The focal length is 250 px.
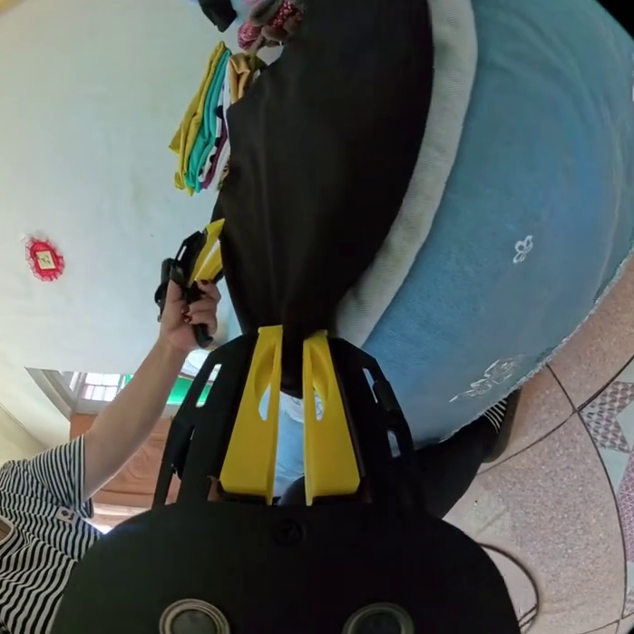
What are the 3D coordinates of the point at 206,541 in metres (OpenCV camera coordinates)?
(-0.021, 0.046, 0.036)

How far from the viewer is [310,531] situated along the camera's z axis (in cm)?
4.1

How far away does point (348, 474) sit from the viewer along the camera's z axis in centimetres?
6.1

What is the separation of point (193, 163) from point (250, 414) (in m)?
0.598

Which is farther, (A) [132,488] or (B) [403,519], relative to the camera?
(A) [132,488]

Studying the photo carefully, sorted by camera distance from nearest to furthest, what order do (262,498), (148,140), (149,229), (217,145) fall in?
(262,498) → (217,145) → (148,140) → (149,229)

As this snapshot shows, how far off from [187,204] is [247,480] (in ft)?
3.797

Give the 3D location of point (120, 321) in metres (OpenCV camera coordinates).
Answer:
(-1.100, 0.004, 1.162)

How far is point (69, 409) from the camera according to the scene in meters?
1.555

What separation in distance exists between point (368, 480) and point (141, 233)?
124.5 centimetres

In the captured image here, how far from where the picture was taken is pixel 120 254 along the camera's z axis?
94.1 cm

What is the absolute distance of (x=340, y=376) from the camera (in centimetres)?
9.2

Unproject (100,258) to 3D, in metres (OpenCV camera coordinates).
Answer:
(-0.997, -0.303, 0.902)

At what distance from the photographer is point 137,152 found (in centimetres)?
70.7

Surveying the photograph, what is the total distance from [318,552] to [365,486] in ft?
0.080

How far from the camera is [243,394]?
0.266 ft

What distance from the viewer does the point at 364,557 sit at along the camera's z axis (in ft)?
0.121

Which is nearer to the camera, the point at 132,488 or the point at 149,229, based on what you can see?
the point at 149,229

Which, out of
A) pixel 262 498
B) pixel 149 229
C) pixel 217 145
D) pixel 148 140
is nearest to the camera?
pixel 262 498

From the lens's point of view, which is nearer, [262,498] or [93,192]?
[262,498]

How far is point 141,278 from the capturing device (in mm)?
1065

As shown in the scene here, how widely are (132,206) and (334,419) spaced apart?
1191 mm
